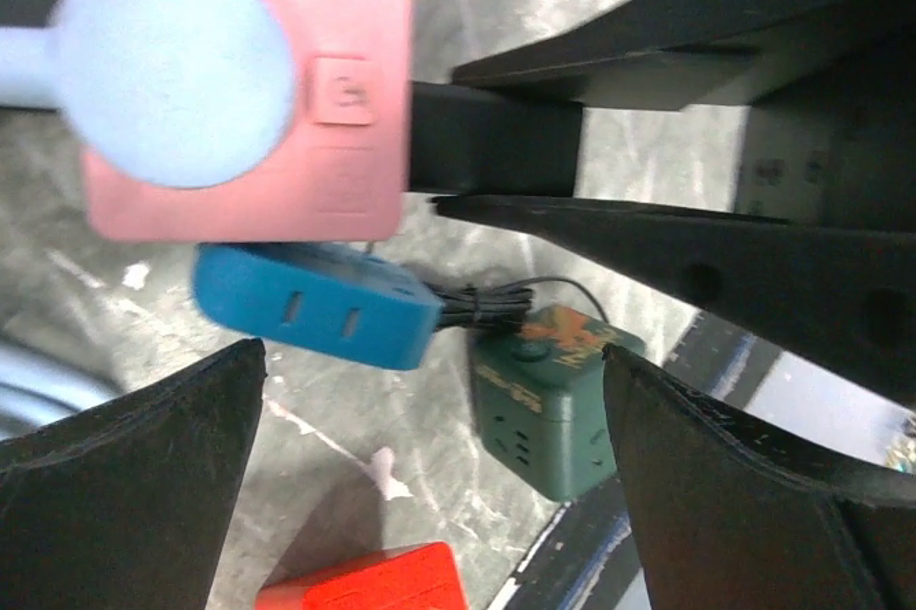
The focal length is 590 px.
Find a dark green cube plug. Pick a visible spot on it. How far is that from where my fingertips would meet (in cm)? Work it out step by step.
Where the fingertips would meet: at (432, 354), depth ≈ 14.9 cm
Dark green cube plug: at (536, 363), depth ≈ 23.5 cm
Forward = object depth - fingertip depth = 23.5 - 14.9 = 8.6 cm
Right of the fingertips ≈ 3.8 cm
Down from the fingertips ≈ 1.4 cm
Distance = √(forward² + right² + down²) = √(8.6² + 3.8² + 1.4²) = 9.5 cm
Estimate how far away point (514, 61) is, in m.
0.138
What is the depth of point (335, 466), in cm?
23.7
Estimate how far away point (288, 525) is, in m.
0.232
